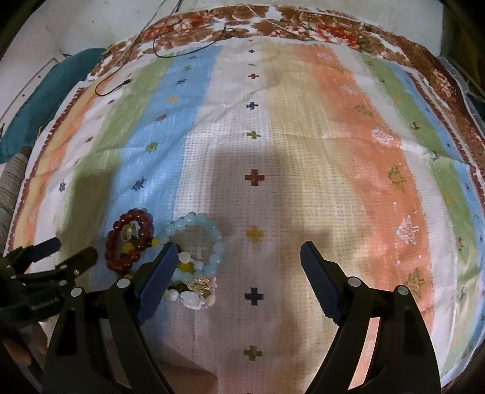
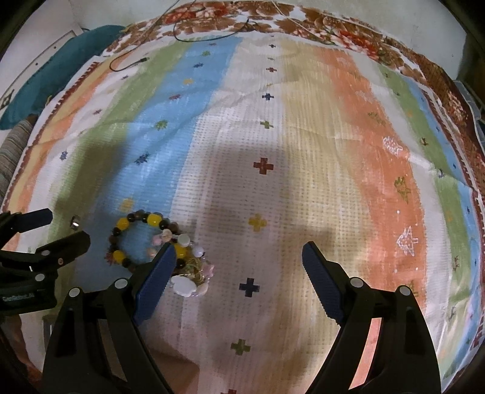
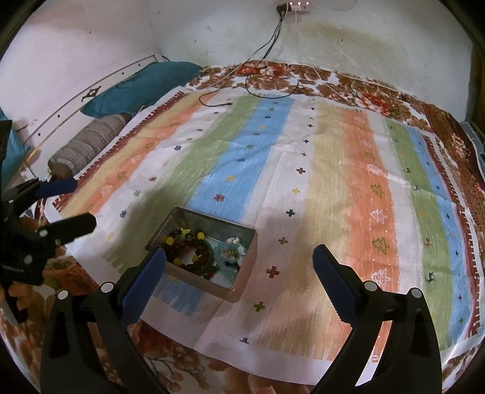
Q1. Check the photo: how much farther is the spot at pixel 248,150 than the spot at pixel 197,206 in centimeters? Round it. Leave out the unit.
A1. 10

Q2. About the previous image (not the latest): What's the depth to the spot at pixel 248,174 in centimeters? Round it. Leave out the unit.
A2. 18

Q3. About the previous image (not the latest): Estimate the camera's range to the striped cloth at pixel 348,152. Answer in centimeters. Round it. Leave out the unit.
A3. 19

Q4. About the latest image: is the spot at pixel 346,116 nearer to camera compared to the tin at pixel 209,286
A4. no

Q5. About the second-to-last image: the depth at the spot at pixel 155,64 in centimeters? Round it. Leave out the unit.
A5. 31

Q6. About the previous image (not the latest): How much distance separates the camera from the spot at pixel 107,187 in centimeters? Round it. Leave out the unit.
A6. 18

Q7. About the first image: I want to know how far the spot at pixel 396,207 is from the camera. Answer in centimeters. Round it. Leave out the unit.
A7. 17

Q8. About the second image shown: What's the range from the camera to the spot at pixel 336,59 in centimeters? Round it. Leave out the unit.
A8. 32

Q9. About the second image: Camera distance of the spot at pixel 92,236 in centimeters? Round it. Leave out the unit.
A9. 16

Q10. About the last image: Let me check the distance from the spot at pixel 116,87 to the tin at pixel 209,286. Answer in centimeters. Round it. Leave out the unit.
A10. 109

